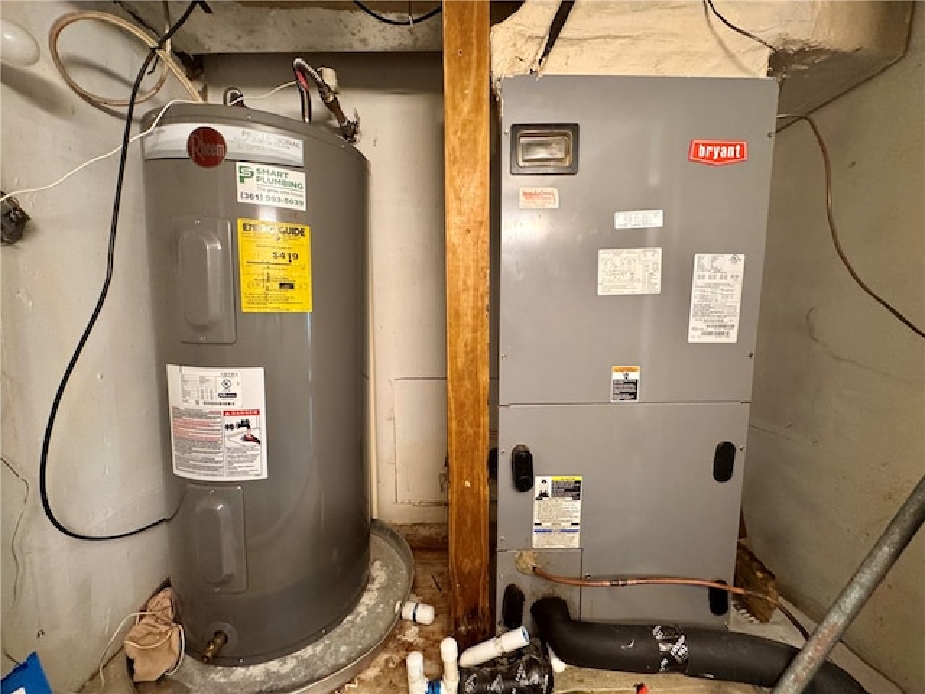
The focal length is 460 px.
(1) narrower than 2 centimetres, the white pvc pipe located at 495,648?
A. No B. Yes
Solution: A
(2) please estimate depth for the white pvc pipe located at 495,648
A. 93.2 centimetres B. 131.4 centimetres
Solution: A
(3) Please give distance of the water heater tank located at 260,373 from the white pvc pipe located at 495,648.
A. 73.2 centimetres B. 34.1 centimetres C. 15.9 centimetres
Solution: A
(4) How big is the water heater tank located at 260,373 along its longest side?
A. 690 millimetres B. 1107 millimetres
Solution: B
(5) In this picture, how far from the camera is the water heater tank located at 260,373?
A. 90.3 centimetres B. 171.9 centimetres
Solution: A
